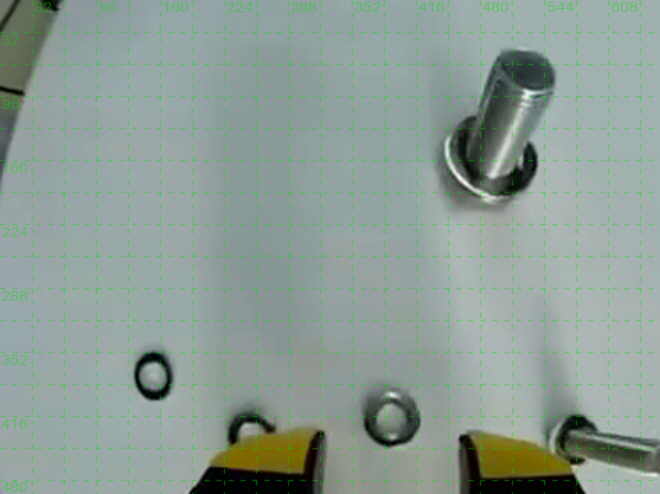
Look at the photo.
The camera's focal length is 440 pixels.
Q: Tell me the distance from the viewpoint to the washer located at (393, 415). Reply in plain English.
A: Approximately 0.140 m.
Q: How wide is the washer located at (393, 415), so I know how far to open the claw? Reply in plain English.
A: Around 0.019 m, I'd say.
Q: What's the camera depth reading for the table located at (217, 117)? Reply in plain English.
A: Maybe 0.181 m.
